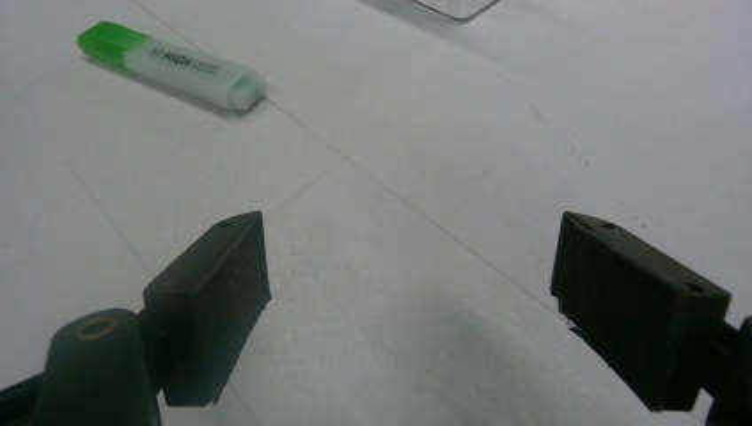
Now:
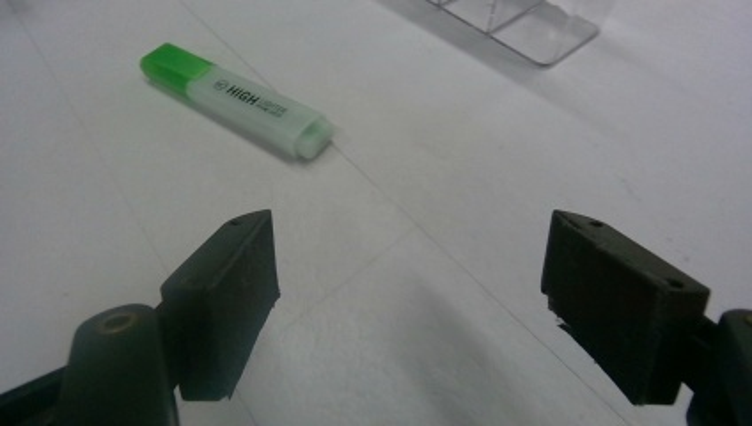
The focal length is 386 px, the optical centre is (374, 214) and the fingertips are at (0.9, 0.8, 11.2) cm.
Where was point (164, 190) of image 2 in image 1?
[104, 150]
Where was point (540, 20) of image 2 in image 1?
out of view
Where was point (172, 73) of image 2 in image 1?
[109, 45]
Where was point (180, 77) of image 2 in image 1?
[116, 48]
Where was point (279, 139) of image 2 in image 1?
[213, 94]
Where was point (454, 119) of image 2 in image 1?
[379, 69]
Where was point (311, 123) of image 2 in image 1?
[242, 76]
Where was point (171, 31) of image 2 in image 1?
[109, 14]
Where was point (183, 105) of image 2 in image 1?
[122, 76]
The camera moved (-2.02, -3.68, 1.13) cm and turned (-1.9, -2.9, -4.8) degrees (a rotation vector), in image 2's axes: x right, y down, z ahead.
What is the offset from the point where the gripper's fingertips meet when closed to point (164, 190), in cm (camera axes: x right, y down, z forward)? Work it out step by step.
Same point in image 1: (104, 150)
Lens distortion: small
Corrected for the turn = (104, 150) rotated by (1.9, 2.9, 4.8) degrees = (137, 118)
Parallax in y = 118 - 190 = -72 px
Pixels from centre = 118 - 214 = -96 px
Depth = (focal length · move down - pixels from centre · move ahead) / parallax = (386 · (-3.68) - (-96) · 1.13) / (-72) = (-1420.48 - (-108.48)) / (-72) = -1312 / (-72) = 18.2 cm
Right of the camera = (x - centre x) · depth / focal length = (164 - 374) · 18.2 / 386 = -9.9 cm
Down from the camera = (y - centre y) · depth / focal length = (190 - 214) · 18.2 / 386 = -1.1 cm
From the fingertips = (right, down, depth) - fingertips = (-9.9, -1.1, 18.2) - (0.9, 0.8, 11.2) = (-10.8, -1.9, 7.0) cm
Would the fingertips close on that exact spot? no
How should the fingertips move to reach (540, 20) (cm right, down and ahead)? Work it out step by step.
Same point in image 1: out of view, so can't triangulate
Depth by eye ≈ 21.3 cm
Right of the camera = (x - centre x) · depth / focal length = (540 - 374) · 21.3 / 386 = 9.2 cm
Down from the camera = (y - centre y) · depth / focal length = (20 - 214) · 21.3 / 386 = -10.7 cm
From the fingertips = (right, down, depth) - fingertips = (9.2, -10.7, 21.3) - (0.9, 0.8, 11.2) = (8.3, -11.5, 10.1) cm
Would the fingertips close on that exact spot? no
